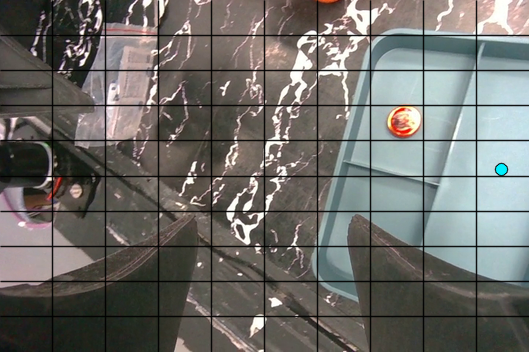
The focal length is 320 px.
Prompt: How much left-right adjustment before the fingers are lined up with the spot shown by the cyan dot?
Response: 6.8 inches right, roughly.

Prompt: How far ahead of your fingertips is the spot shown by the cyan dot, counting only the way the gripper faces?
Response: That'd be 2.9 inches.

